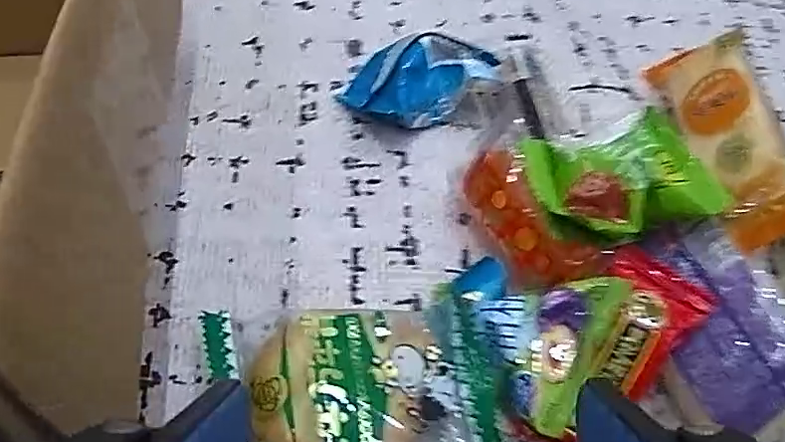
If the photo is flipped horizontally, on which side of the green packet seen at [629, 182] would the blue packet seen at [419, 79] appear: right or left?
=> Right.
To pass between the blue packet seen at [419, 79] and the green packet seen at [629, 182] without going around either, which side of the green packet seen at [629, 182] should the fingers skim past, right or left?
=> Left.
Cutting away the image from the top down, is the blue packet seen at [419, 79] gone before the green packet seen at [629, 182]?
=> Yes.
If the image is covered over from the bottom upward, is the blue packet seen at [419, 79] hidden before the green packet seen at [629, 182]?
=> No.
